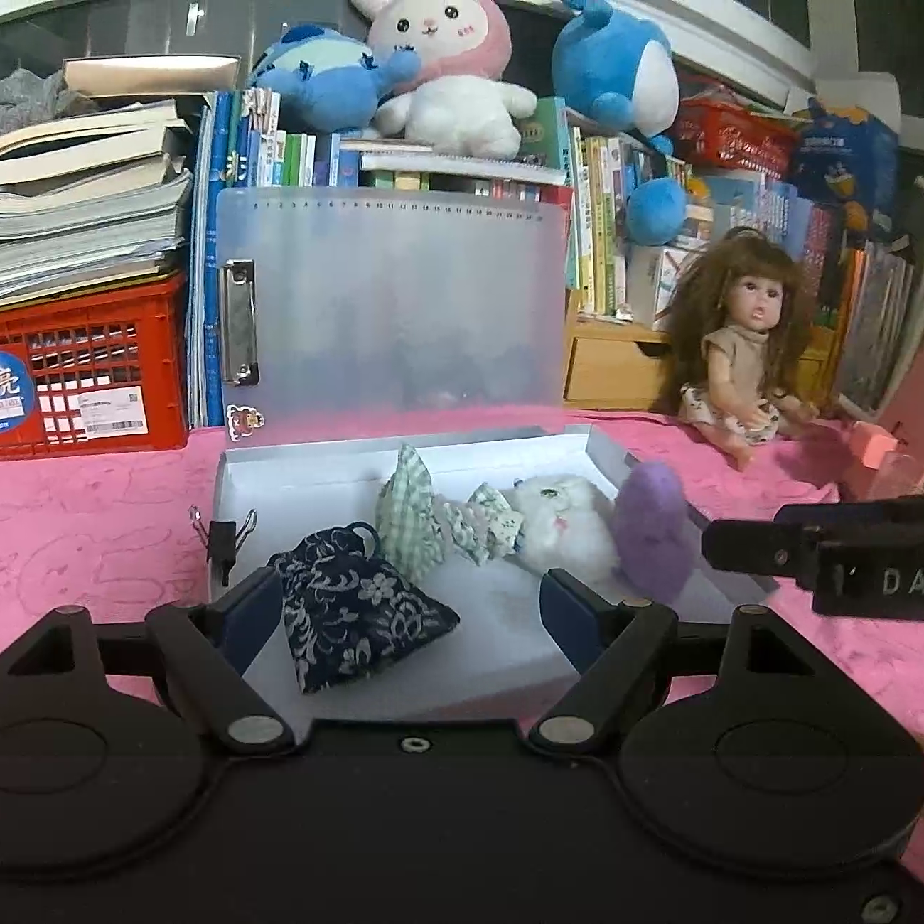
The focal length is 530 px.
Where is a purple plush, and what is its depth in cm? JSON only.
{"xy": [654, 530], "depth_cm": 26.6}
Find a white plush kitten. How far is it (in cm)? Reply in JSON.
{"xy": [566, 522], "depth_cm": 29.7}
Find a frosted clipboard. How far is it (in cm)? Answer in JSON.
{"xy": [395, 305], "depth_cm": 44.8}
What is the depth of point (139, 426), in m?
0.41
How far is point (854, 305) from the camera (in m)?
0.57
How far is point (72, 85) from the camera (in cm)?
29.6
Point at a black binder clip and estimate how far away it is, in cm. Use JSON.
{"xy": [224, 536], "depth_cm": 26.9}
